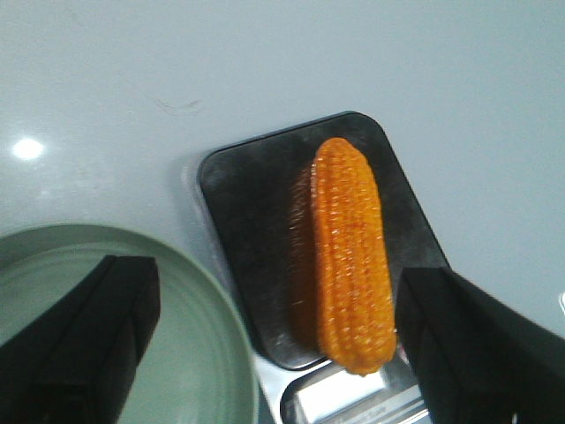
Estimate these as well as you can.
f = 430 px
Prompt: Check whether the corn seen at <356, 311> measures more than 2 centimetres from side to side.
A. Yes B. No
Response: A

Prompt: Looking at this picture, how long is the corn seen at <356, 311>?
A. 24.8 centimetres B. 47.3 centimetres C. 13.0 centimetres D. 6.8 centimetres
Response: C

